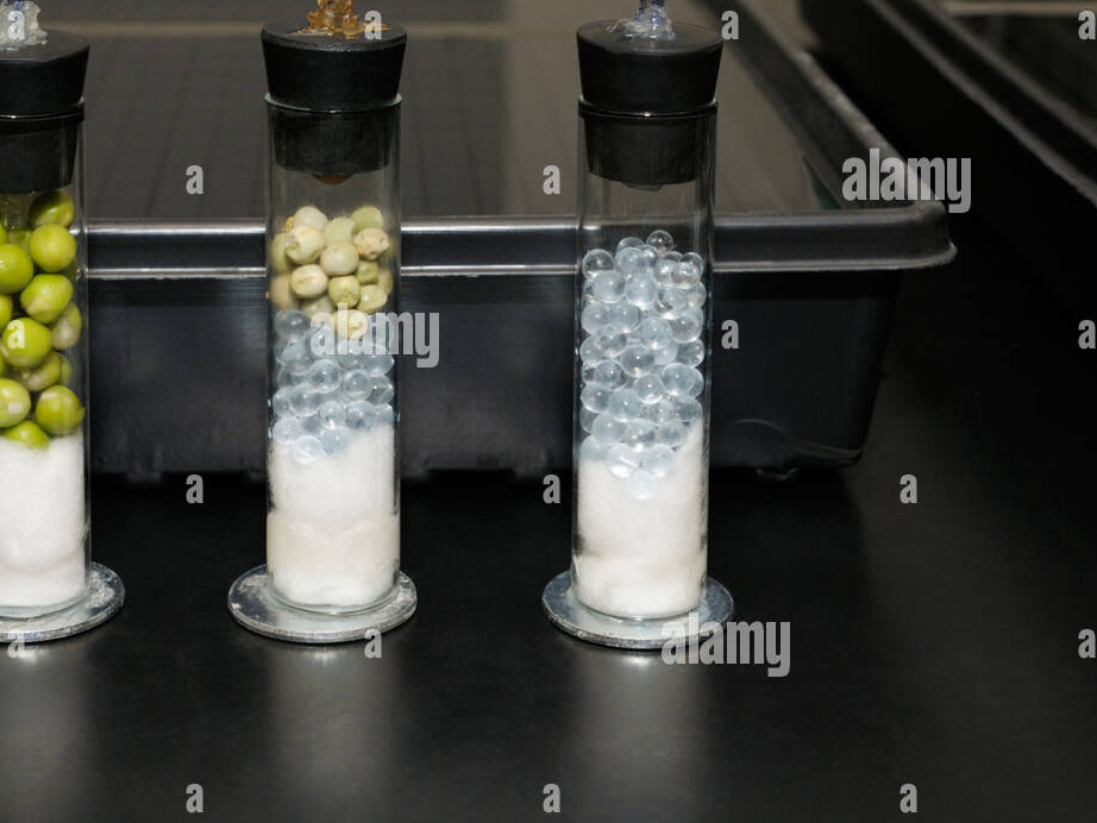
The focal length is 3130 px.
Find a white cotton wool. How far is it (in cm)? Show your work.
Pixel: (643, 536)
Edges: (615, 616), (699, 432)
Apparent size = sqrt((699 - 615)**2 + (616 - 432)**2) = 202 px
Physical size ~ 3.8 cm
Distance = focal length * physical size / apparent size = 3130 * 3.8 / 202 = 58.9 cm
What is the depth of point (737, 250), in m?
0.620
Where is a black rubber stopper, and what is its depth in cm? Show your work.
Pixel: (647, 102)
Edges: (641, 184), (652, 39)
Apparent size = sqrt((652 - 641)**2 + (184 - 39)**2) = 145 px
Physical size ~ 2.6 cm
Distance = focal length * physical size / apparent size = 3130 * 2.6 / 145 = 56.1 cm
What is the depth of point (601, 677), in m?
0.583
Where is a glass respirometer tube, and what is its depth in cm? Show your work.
Pixel: (643, 339)
Edges: (633, 645), (647, 37)
Apparent size = sqrt((647 - 633)**2 + (645 - 37)**2) = 608 px
Physical size ~ 11.3 cm
Distance = focal length * physical size / apparent size = 3130 * 11.3 / 608 = 58.2 cm
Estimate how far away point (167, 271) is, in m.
0.620
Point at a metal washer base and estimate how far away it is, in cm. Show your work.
Pixel: (635, 628)
Edges: (546, 616), (728, 619)
Apparent size = sqrt((728 - 546)**2 + (619 - 616)**2) = 182 px
Physical size ~ 3.5 cm
Distance = focal length * physical size / apparent size = 3130 * 3.5 / 182 = 60.2 cm
